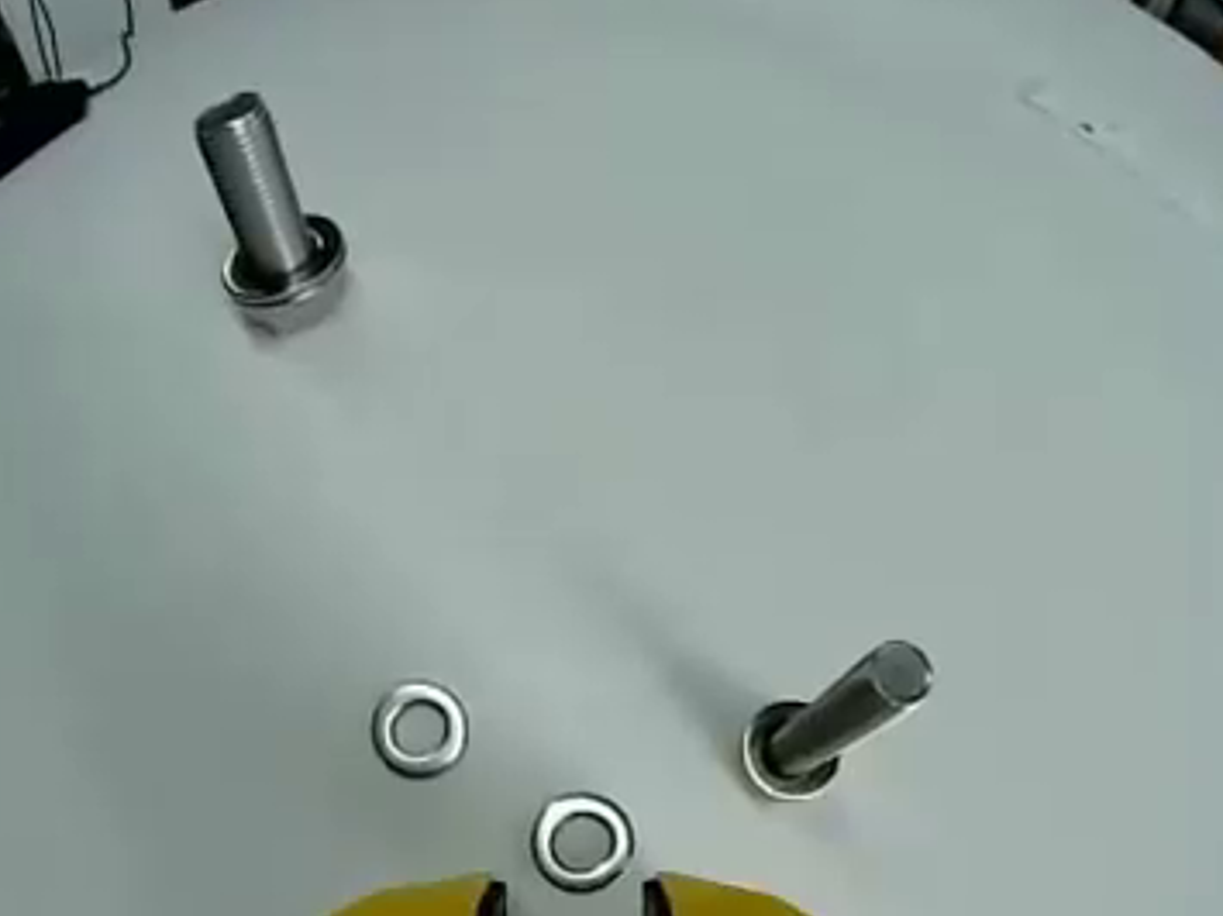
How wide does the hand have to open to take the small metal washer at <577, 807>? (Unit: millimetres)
19 mm
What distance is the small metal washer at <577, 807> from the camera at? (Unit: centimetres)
13 cm
